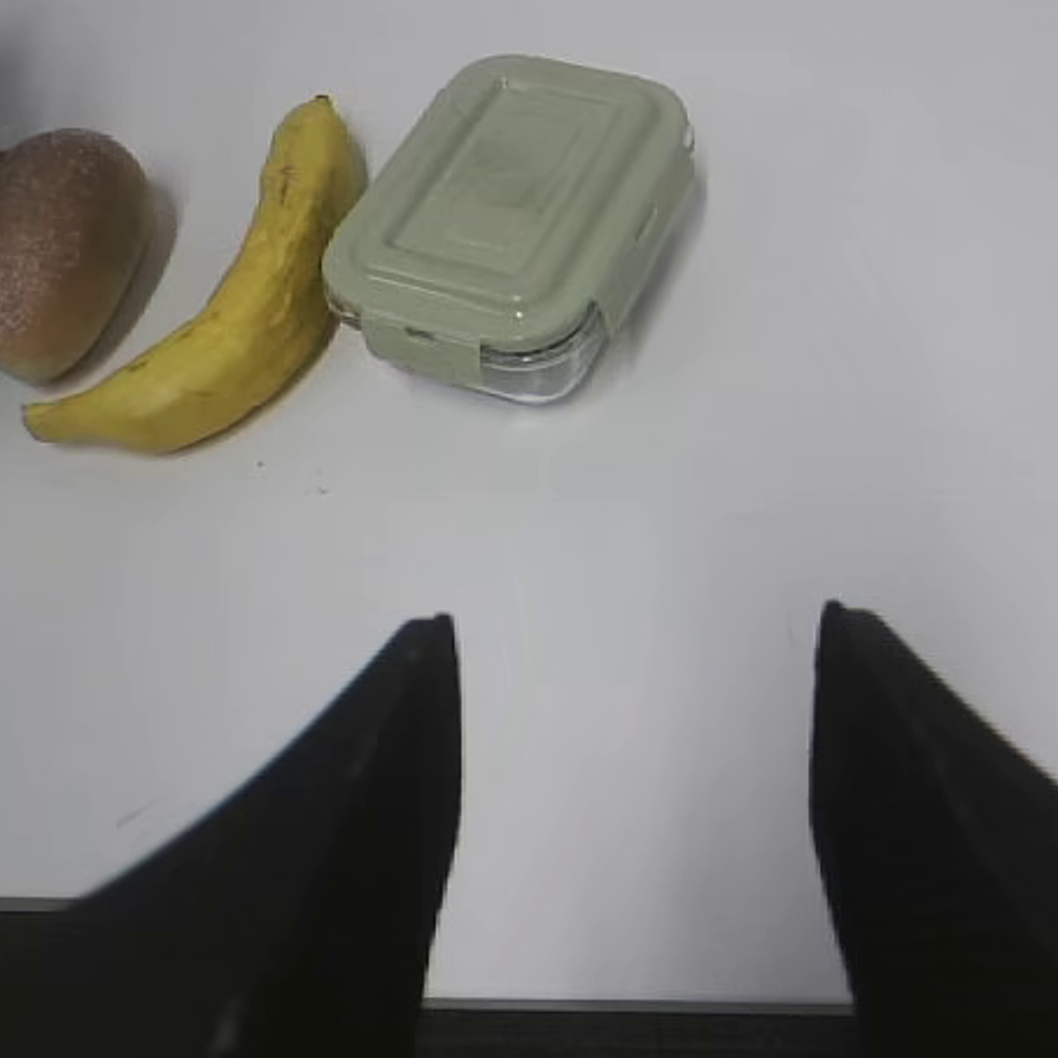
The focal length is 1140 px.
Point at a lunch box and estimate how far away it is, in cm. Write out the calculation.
Position in the image: (518, 222)
Edges: (405, 141), (638, 300)
Size in the image = sqrt((638 - 405)^2 + (300 - 141)^2) = 282 px
Real size ≈ 10.8 cm
Distance from the camera = focal length * real size / size in the image = 1140 * 10.8 / 282 = 43.7 cm
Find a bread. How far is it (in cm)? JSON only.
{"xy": [47, 245], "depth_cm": 42.2}
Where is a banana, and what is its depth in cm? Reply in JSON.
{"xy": [234, 290], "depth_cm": 42.3}
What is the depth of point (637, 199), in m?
0.413
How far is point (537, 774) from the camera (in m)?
0.353
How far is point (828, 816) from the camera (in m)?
0.112
